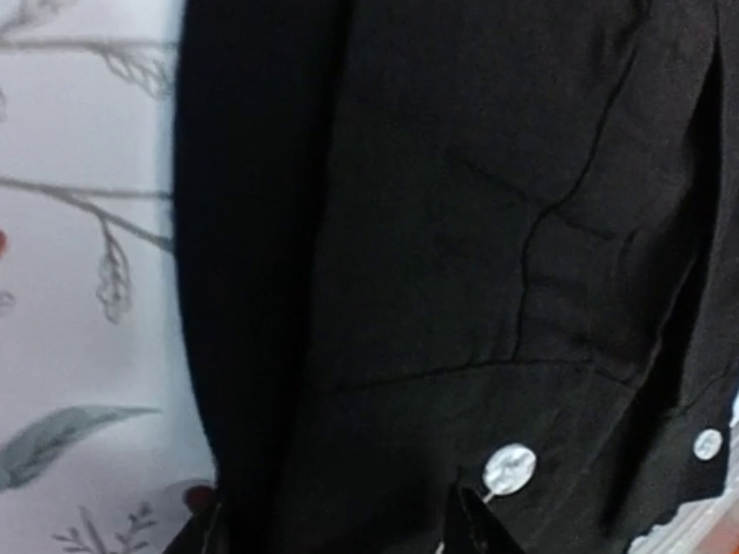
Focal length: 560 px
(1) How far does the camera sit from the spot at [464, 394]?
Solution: 9.6 centimeters
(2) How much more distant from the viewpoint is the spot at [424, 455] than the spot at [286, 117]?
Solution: 2.5 centimeters
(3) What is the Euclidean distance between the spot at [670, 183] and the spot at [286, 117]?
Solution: 8.8 centimeters
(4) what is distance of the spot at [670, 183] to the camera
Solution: 11.2 centimeters
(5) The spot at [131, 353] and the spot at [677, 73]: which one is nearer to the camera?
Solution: the spot at [131, 353]
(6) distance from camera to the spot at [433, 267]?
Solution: 8.5 centimeters
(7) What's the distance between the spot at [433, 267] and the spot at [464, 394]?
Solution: 2.5 centimeters
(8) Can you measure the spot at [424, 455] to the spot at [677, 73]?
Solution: 9.0 centimeters
